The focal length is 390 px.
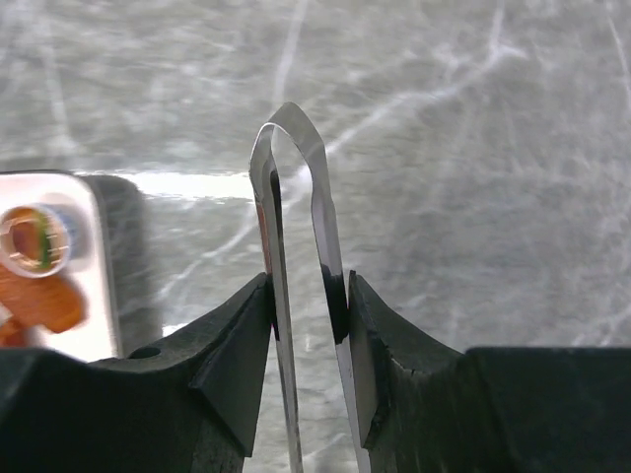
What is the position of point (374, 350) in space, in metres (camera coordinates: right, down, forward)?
(0.010, 0.023, 0.077)

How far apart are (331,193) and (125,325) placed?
0.520 feet

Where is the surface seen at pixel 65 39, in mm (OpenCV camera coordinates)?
(-158, -120, 236)

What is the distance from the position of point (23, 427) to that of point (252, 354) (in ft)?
0.256

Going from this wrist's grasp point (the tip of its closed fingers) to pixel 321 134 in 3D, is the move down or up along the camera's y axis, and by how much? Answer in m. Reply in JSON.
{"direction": "up", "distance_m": 0.079}

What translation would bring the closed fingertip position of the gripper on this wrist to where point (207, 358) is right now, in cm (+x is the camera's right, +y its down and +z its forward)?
(-1.6, 0.5, -7.6)

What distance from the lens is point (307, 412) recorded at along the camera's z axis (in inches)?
9.92

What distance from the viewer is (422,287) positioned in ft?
0.799

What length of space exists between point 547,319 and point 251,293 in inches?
8.23

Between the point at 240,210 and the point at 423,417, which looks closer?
the point at 423,417

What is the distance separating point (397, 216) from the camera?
240 mm

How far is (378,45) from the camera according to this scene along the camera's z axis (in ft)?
0.760

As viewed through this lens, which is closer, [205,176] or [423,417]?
[423,417]

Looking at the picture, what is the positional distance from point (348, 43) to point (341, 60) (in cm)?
1.1

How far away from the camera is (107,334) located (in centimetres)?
22.5

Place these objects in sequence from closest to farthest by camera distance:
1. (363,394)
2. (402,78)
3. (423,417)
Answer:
(423,417), (363,394), (402,78)

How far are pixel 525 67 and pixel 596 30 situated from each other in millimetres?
46

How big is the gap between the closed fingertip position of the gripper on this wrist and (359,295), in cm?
3.6

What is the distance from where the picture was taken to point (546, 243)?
0.239m

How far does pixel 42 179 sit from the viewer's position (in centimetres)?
21.4

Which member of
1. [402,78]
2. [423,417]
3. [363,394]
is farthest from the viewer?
[402,78]

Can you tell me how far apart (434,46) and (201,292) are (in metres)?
0.209

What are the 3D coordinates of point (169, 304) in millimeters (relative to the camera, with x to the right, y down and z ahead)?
(-99, 46, 249)

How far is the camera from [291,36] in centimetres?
23.3

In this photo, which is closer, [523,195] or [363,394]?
[363,394]

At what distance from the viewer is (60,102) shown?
24.0cm

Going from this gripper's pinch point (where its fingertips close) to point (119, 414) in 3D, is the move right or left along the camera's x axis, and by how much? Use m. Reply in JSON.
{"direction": "left", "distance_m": 0.020}
